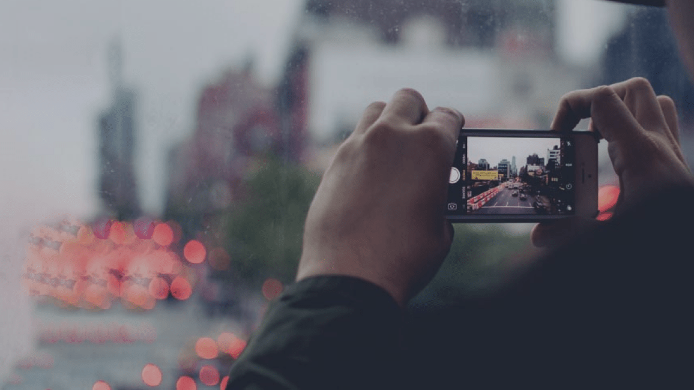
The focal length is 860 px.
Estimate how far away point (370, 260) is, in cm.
39.3
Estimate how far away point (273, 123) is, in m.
0.71
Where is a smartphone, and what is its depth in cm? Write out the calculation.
Pixel: (523, 176)
Edges: (449, 181), (596, 170)
Apparent size = sqrt((596 - 449)^2 + (181 - 170)^2) = 147 px
Actual size ≈ 9.5 cm
Depth = focal length * actual size / apparent size = 860 * 9.5 / 147 = 55.6 cm
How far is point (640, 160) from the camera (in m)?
0.52
